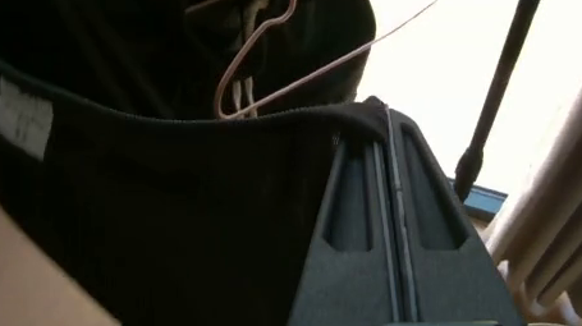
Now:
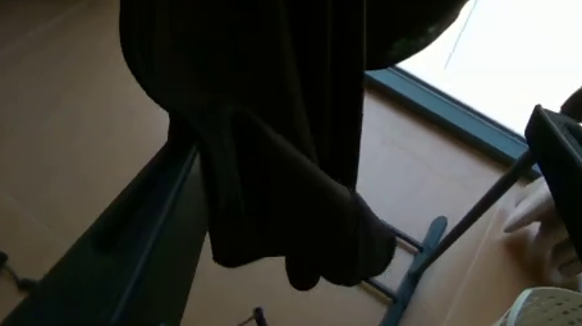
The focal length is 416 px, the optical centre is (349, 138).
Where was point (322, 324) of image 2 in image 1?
out of view
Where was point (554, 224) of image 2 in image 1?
[517, 262]
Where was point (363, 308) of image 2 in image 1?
out of view
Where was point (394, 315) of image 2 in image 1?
out of view
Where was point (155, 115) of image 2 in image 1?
hidden
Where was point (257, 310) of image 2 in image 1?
out of view
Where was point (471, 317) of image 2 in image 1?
out of view
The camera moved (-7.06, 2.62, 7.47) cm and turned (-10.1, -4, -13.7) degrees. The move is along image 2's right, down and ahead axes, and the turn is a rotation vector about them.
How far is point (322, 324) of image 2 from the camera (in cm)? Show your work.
Same point in image 1: out of view, so can't triangulate
Estimated depth ≈ 108.8 cm
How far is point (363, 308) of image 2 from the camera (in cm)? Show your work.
Same point in image 1: out of view, so can't triangulate
Estimated depth ≈ 111.7 cm
